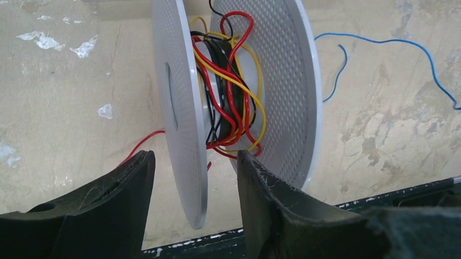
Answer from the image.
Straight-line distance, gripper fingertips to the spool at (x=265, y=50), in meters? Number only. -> 0.082
